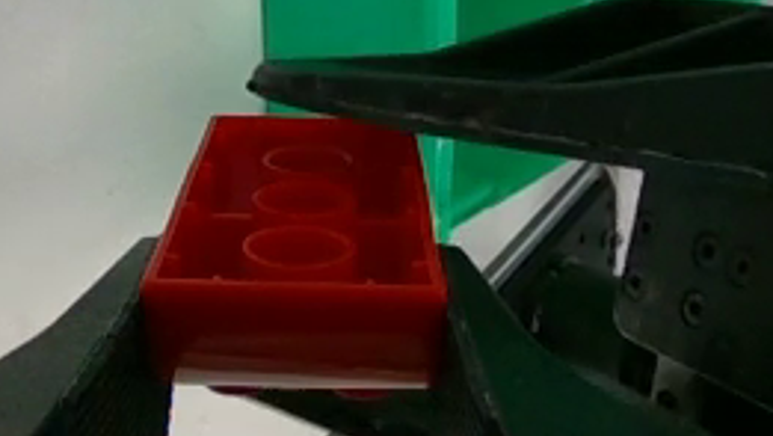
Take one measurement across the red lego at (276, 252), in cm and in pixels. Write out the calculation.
True size ~ 3.3 cm
Endpoints: (159, 249), (437, 257)
Size in the image = sqrt((437 - 159)**2 + (257 - 249)**2) = 278 px
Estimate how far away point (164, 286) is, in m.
0.124
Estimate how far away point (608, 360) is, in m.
0.585
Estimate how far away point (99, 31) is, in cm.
34.5
